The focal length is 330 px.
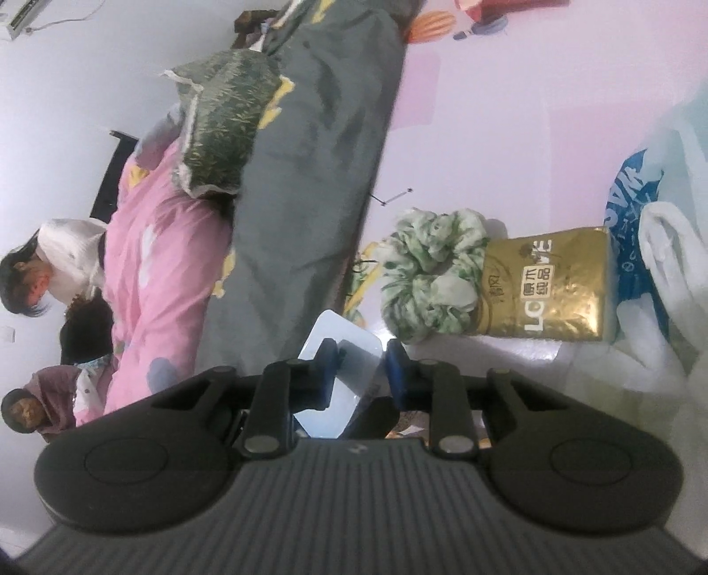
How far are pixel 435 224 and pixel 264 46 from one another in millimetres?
764

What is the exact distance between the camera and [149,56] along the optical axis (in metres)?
1.807

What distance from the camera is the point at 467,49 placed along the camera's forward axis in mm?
261

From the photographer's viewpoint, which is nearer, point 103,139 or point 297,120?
point 297,120

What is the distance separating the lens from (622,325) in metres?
0.105

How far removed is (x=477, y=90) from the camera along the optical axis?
0.244 meters

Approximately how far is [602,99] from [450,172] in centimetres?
13.8

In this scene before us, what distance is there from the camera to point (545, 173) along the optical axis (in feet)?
0.628

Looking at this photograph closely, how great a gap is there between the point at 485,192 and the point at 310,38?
0.981 feet

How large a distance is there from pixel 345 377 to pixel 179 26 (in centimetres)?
312.6

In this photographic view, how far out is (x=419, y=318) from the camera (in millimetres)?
204

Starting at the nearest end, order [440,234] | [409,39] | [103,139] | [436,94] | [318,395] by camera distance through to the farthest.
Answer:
[318,395], [440,234], [436,94], [409,39], [103,139]

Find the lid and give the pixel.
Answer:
(342, 349)

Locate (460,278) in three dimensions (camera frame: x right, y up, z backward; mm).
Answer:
(59, -4, -189)

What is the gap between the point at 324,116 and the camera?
300 millimetres

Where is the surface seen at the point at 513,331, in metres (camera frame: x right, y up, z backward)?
(0.076, -0.030, -0.152)

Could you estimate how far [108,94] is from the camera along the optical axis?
1.674 metres

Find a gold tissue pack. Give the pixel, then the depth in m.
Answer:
(544,287), 0.145 m

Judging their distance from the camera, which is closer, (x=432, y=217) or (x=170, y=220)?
(x=432, y=217)
